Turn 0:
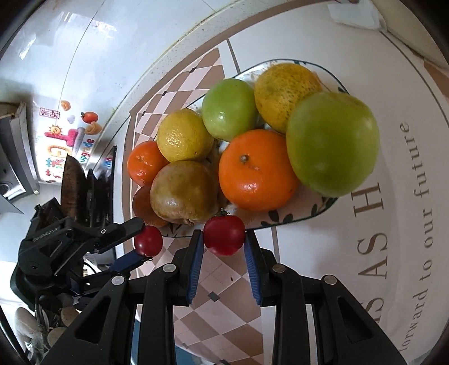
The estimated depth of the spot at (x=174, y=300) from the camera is 6.4 cm.
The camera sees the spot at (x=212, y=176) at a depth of 15.4 cm.
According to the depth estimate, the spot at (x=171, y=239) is 23.2 cm from the camera.
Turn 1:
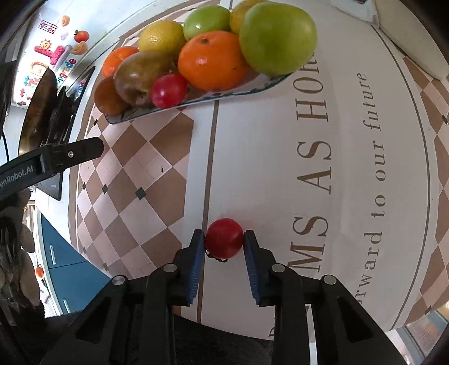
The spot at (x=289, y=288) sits 6.2 cm from the camera.
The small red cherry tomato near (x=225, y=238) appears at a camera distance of 11.9 cm.
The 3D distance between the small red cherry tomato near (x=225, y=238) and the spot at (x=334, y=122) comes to 12.7 cm.
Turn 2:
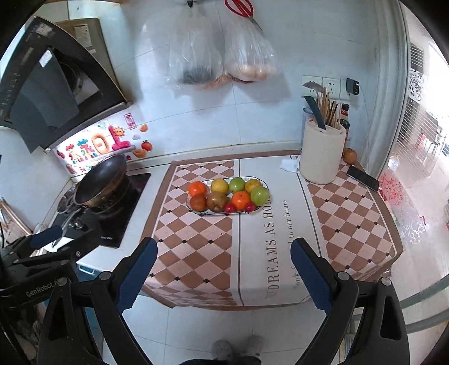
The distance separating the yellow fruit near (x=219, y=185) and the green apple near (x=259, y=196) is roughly 13.7 cm.
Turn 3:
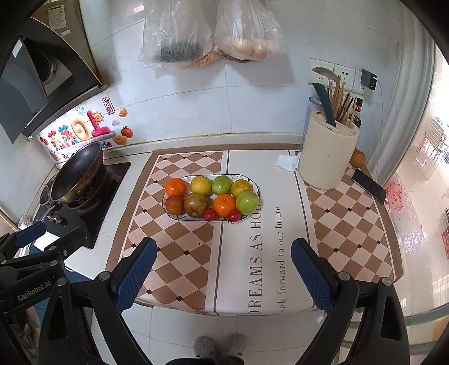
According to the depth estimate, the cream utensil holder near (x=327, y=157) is 39.0 cm from the camera.
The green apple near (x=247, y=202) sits 39.9 cm from the camera.
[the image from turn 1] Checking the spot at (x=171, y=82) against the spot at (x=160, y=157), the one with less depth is the spot at (x=171, y=82).
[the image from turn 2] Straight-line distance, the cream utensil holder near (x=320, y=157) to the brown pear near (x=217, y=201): 36.3 cm.
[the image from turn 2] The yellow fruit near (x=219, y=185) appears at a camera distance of 55.4 cm.
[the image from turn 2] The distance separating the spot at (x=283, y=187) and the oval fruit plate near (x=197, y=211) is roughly 30.7 cm.
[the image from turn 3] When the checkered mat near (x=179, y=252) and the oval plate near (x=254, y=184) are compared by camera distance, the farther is the oval plate.
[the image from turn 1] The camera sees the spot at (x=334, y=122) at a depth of 11.4 cm.
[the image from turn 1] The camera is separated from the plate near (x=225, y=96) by 11.7 cm.
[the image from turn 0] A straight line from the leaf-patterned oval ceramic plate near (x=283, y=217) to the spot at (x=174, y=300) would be 9.0 cm long.
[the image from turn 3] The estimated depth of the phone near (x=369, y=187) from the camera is 44.3 cm.
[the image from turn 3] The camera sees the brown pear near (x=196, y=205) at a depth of 41.9 cm.
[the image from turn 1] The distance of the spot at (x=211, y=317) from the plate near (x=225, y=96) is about 20.0 cm.
